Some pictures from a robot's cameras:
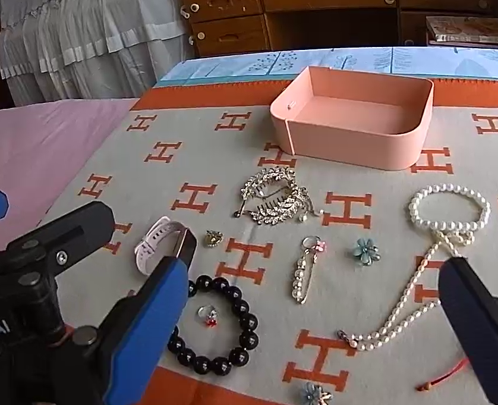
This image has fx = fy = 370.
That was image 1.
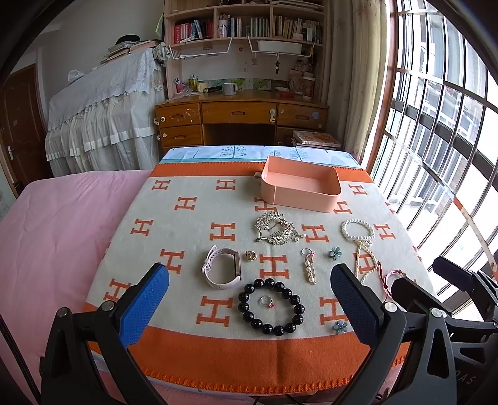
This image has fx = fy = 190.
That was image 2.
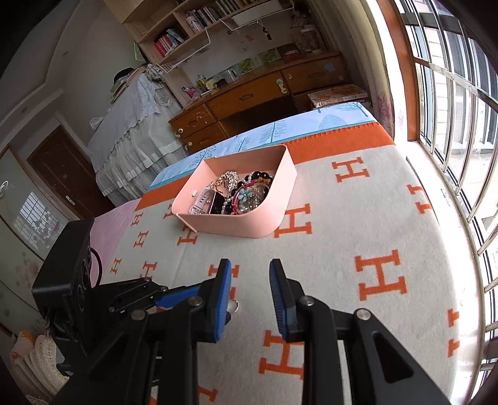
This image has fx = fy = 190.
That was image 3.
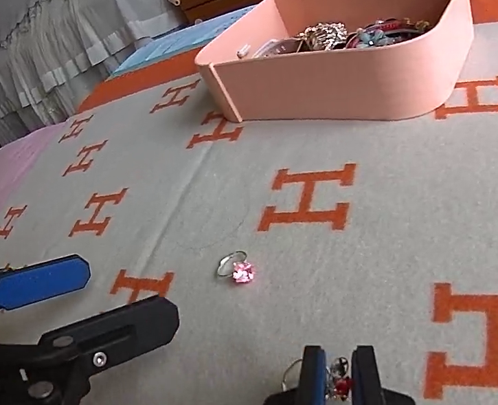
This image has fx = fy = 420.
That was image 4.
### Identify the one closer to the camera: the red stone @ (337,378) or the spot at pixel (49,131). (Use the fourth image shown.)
the red stone @ (337,378)

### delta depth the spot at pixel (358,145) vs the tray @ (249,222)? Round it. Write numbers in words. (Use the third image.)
four centimetres

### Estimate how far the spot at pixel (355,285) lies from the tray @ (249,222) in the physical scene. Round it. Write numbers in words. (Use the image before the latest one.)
thirteen centimetres

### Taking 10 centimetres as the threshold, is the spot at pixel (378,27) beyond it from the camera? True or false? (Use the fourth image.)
true

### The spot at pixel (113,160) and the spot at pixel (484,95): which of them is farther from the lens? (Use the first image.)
the spot at pixel (113,160)

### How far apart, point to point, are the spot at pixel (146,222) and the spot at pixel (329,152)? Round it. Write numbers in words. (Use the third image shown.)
forty-two centimetres

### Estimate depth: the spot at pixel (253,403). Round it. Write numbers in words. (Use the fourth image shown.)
fourteen centimetres

